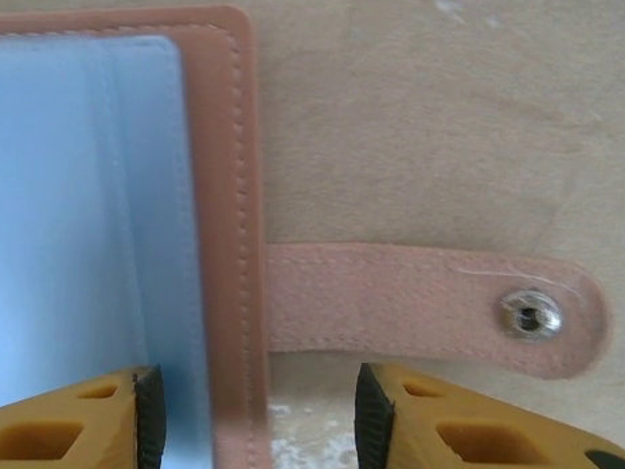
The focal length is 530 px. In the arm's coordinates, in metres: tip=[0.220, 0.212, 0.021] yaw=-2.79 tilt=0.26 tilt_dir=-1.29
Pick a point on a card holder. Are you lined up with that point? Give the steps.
Card holder: pixel (14, 241)
Going straight down, the gripper lands at: (261, 364)
Gap right in the image ≈ -0.044 m
Gap up in the image ≈ 0.026 m
Image right, in the arm's axes = (cos(yaw), sin(yaw)) = (cos(-2.79), sin(-2.79)) = (-0.939, -0.344)
Image up, in the arm's axes = (-sin(yaw), cos(yaw)) = (0.344, -0.939)
Move = gap right · image right + gap up · image up = -0.044 · (-0.939, -0.344) + 0.026 · (0.344, -0.939) = (0.050, -0.009) m
Goal = tip + move = (0.220, 0.212) + (0.050, -0.009) = (0.270, 0.203) m
Distance to move = √(0.050² + (-0.009)²) = 0.051 m
Lined up (within 0.02 m)? 0.051 ≥ 0.02, so no
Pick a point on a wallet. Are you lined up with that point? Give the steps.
Wallet: pixel (366, 299)
Going straight down, the gripper lands at: (261, 364)
Gap right in the image ≈ 0.021 m
Gap up in the image ≈ 0.013 m
Image right, in the arm's axes = (cos(yaw), sin(yaw)) = (cos(-2.79), sin(-2.79)) = (-0.939, -0.344)
Image up, in the arm's axes = (-sin(yaw), cos(yaw)) = (0.344, -0.939)
Move = gap right · image right + gap up · image up = 0.021 · (-0.939, -0.344) + 0.013 · (0.344, -0.939) = (-0.015, -0.019) m
Goal = tip + move = (0.220, 0.212) + (-0.015, -0.019) = (0.205, 0.193) m
Distance to move = √((-0.015)² + (-0.019)²) = 0.024 m
Lined up (within 0.02 m)? 0.024 ≥ 0.02, so no
